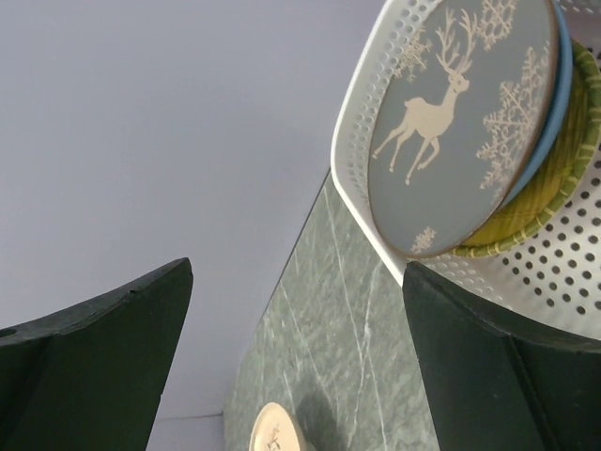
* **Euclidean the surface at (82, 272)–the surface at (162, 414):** 56.9 centimetres
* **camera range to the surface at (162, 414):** 101.2 centimetres
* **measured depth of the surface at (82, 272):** 65.4 centimetres
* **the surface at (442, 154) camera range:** 29.2 centimetres
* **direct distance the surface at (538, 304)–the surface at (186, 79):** 48.5 centimetres
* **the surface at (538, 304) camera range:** 27.4 centimetres
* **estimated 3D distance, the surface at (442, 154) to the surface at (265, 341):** 64.3 centimetres
